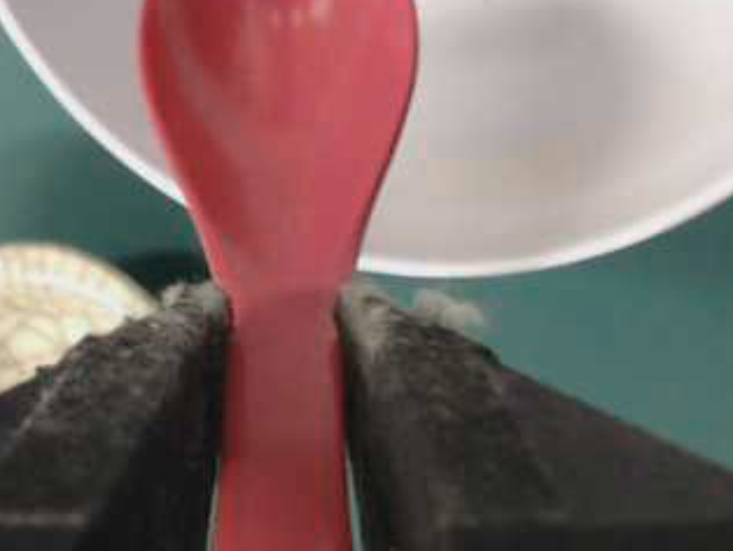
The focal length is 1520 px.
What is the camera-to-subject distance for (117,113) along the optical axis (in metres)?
0.236

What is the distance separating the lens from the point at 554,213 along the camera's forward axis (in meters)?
0.248

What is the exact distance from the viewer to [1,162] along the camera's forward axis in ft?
0.970

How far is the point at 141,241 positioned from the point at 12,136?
3.2 cm

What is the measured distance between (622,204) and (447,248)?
29 millimetres

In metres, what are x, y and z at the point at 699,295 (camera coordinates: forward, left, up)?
(0.292, -0.063, -0.004)

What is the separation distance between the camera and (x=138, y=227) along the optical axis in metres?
0.296

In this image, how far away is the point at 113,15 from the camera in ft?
0.823

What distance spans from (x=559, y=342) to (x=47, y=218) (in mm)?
104

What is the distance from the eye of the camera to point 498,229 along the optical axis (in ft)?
0.809

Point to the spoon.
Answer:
(281,71)

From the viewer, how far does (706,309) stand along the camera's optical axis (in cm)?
29.3

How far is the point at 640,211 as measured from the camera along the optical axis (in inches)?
9.23

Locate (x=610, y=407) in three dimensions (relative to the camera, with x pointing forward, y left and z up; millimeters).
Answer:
(302, -48, -26)
